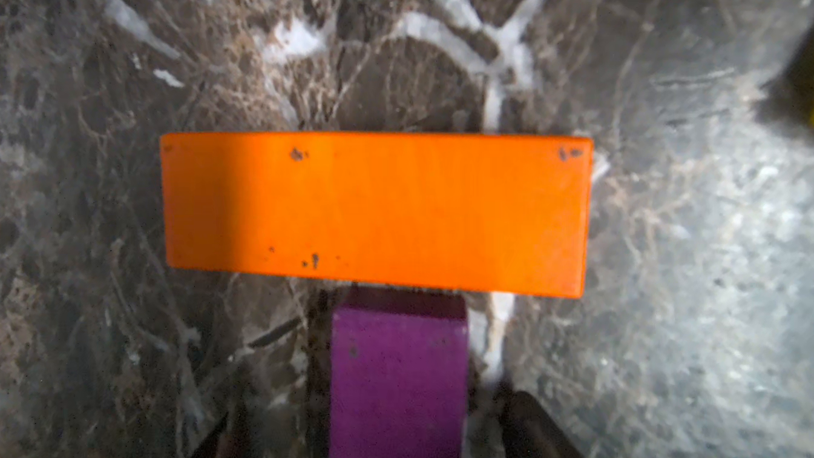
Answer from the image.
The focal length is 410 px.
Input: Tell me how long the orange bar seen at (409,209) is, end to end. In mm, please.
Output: 88 mm
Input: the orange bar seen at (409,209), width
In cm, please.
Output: 2.9 cm
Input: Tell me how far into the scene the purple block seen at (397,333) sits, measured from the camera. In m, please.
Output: 0.084 m
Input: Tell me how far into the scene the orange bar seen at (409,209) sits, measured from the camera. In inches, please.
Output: 3.2 in
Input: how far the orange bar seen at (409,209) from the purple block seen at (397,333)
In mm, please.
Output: 24 mm
